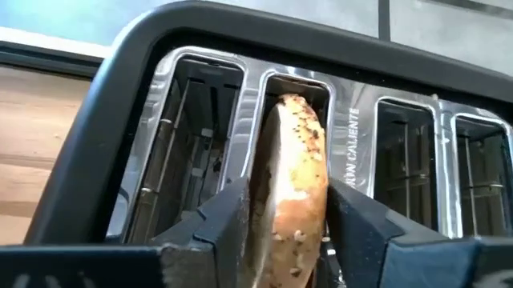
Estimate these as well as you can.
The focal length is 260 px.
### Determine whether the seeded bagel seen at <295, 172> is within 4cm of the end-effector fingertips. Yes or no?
yes

